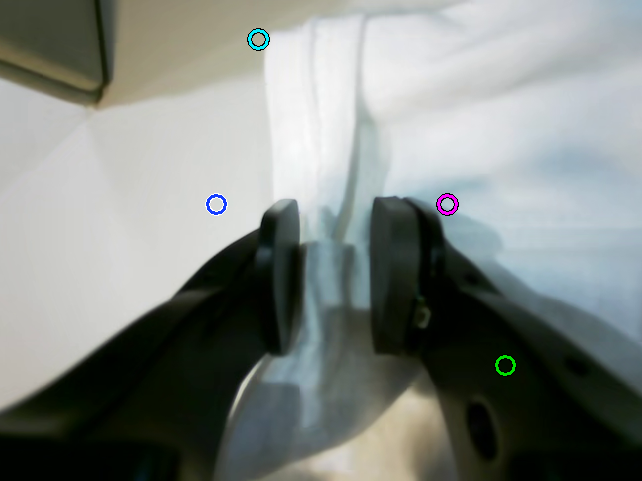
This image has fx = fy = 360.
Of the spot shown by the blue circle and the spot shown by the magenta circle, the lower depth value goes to the spot shown by the magenta circle.
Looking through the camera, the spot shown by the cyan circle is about 13.5 cm away.
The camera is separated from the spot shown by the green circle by 6.4 cm.
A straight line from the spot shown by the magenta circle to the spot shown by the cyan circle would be 9.1 cm long.
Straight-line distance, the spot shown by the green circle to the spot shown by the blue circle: 11.7 cm.
